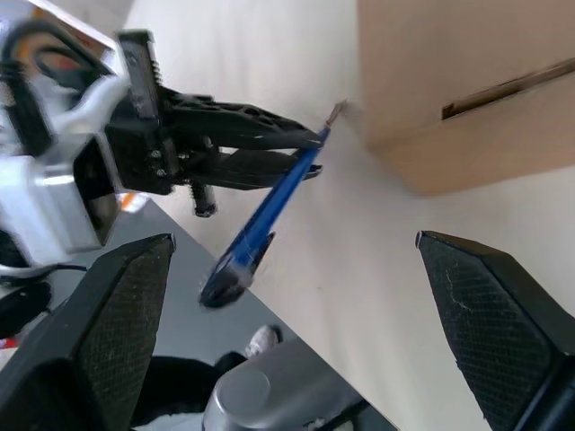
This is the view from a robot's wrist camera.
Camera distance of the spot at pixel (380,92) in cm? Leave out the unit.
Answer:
14.1
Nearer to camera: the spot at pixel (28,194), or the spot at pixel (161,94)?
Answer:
spot at pixel (28,194)
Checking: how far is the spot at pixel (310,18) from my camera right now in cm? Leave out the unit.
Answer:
27.6
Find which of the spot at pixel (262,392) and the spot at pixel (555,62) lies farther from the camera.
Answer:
spot at pixel (262,392)
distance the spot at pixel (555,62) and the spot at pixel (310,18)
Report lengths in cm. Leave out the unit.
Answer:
21.4
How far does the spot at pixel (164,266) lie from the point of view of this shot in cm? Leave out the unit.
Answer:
9.3
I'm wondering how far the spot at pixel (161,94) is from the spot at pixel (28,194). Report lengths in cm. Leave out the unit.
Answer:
7.1
